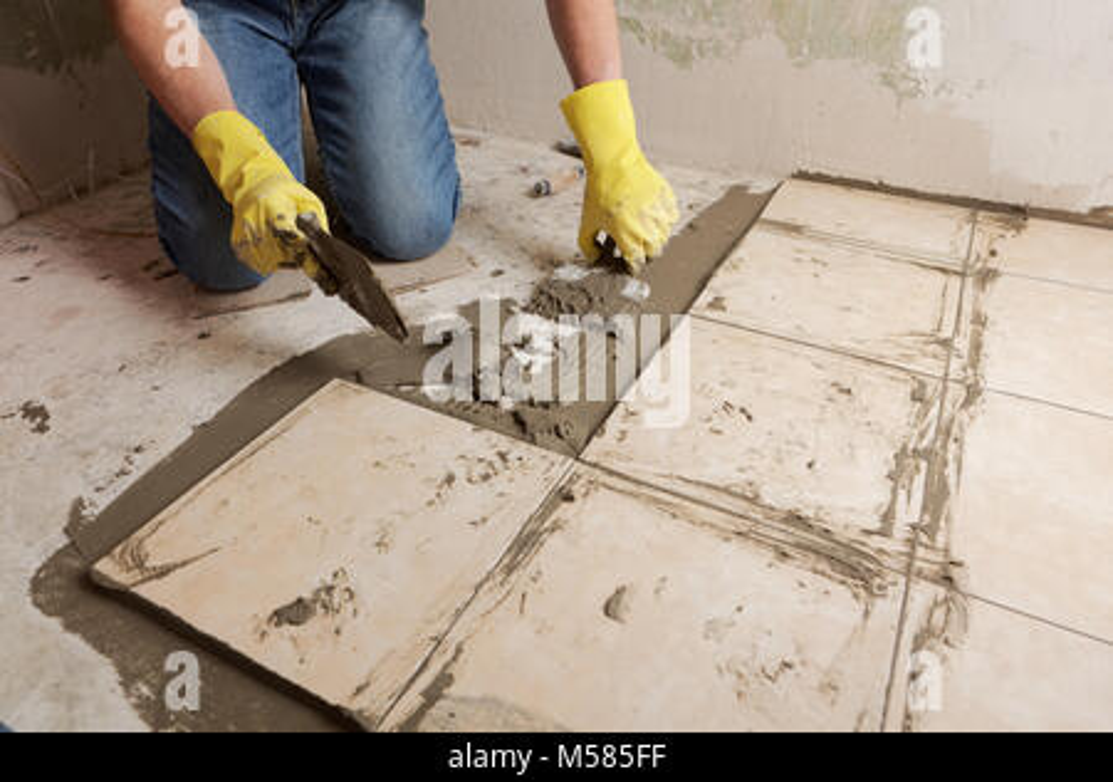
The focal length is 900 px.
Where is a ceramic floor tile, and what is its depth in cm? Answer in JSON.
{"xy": [659, 629], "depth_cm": 67.9}
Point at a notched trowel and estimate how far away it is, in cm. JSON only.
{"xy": [352, 278], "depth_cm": 84.6}
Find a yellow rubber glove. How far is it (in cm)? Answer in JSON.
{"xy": [619, 176], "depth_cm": 99.9}
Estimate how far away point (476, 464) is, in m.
0.812
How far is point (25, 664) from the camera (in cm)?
66.5
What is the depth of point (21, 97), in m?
1.188
